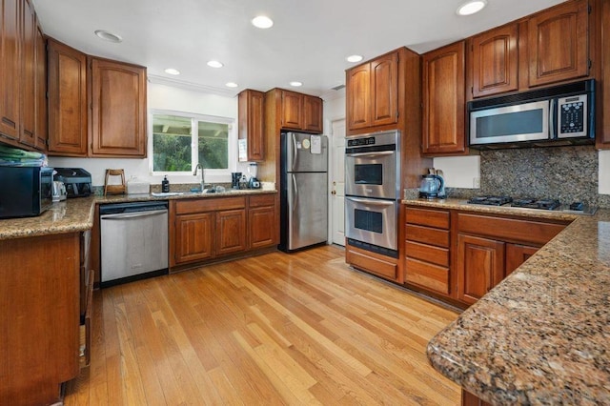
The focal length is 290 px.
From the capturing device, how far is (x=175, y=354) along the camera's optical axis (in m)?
1.91

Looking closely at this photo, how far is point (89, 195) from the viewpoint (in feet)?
10.5

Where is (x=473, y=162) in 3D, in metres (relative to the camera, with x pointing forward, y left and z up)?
(2.97, -1.71, 0.41)

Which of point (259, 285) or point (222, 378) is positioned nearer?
point (222, 378)

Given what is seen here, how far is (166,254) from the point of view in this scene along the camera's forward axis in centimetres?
335

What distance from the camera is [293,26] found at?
8.15 feet

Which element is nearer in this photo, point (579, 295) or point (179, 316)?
point (579, 295)

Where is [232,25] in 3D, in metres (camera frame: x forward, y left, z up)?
(2.46, 0.61, 1.50)

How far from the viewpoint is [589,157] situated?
230cm

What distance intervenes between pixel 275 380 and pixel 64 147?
2995 mm

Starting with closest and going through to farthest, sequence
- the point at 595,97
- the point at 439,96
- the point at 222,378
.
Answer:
the point at 222,378 → the point at 595,97 → the point at 439,96

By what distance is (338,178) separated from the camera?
4.68 meters

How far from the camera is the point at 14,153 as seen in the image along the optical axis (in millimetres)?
2125

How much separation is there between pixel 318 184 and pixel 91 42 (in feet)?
10.2

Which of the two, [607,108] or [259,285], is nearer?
[607,108]

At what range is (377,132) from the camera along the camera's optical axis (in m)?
3.04

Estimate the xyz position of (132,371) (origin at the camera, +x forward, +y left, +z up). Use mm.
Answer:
(1743, 1033, -1005)

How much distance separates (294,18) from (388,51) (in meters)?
1.11

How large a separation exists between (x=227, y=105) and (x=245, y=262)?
2.38 meters

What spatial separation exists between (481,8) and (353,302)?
8.45ft

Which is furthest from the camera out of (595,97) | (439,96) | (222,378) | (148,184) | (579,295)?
(148,184)

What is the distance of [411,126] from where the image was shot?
2949 mm

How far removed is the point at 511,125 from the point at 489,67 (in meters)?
0.58
